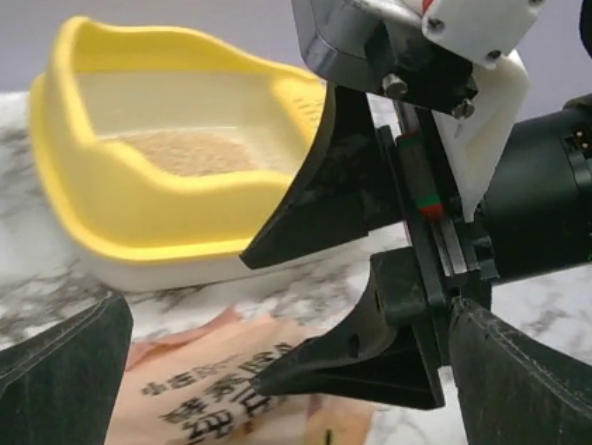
| the spot at pixel (173, 103) camera distance | 67.5cm |
| Euclidean the spot at pixel (83, 0)–the spot at pixel (96, 257) | 34.8cm |
| the spot at pixel (381, 247) z-depth | 67.0cm |
| the spot at pixel (108, 2) z distance from camera | 65.7cm |
| estimated 3D distance, the spot at pixel (108, 2) to the spot at pixel (266, 24) | 22.0cm |
| the spot at pixel (83, 0) distance from viewpoint | 64.2cm |
| Euclidean the spot at pixel (307, 21)–the spot at pixel (173, 103) | 56.3cm |
| the spot at pixel (96, 257) depth (from camera) | 45.6cm |
